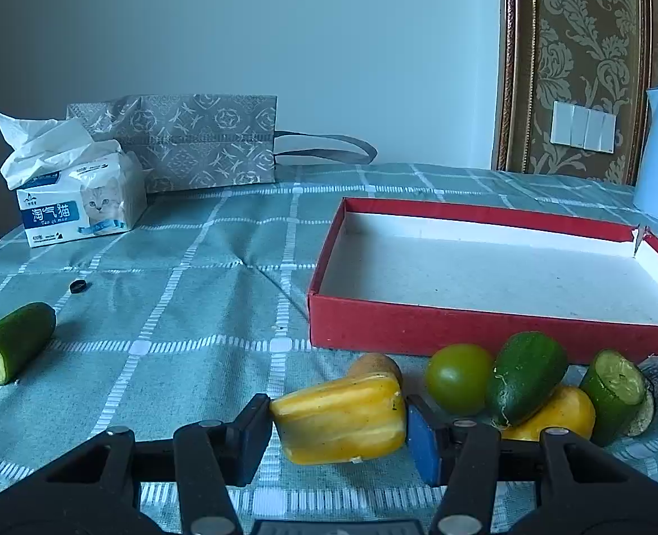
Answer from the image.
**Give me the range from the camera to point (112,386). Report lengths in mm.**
204 millimeters.

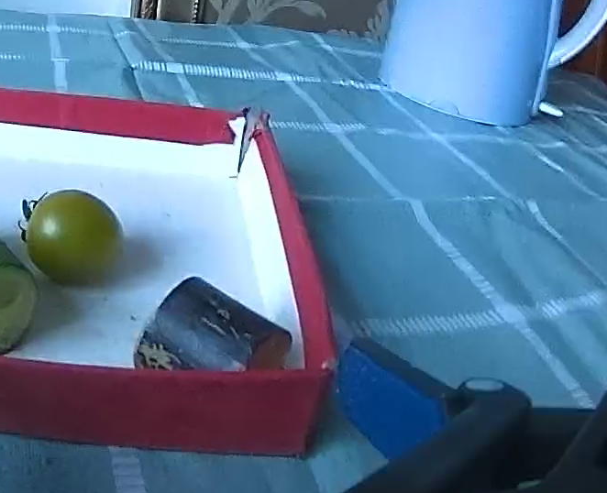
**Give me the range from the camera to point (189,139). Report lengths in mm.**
334 millimeters.

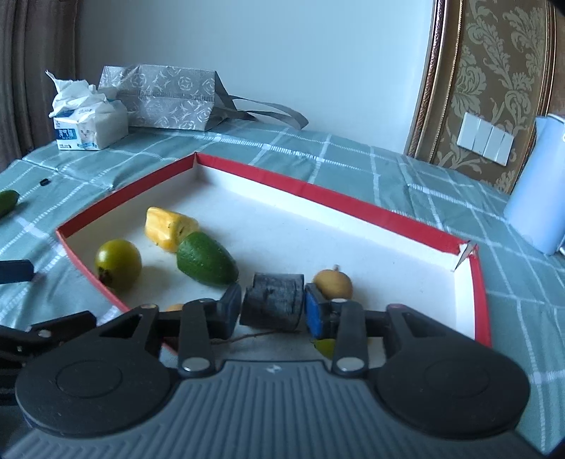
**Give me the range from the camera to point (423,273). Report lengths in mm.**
208 millimeters.

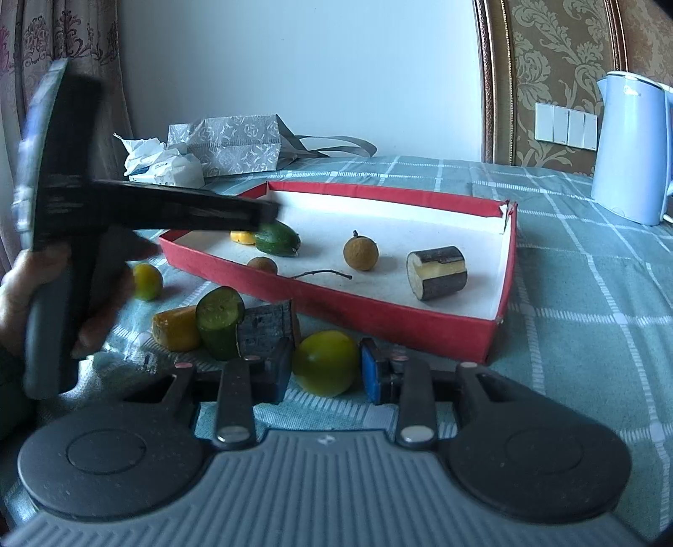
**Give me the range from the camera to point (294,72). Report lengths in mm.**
747 millimeters.

